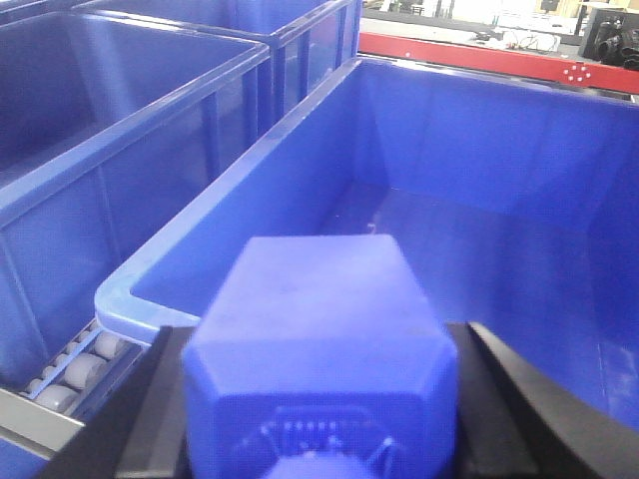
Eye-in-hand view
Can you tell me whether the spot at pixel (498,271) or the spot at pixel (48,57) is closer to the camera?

The spot at pixel (498,271), by the look of it.

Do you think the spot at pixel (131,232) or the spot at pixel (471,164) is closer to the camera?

Looks like the spot at pixel (131,232).

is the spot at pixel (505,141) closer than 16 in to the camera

no

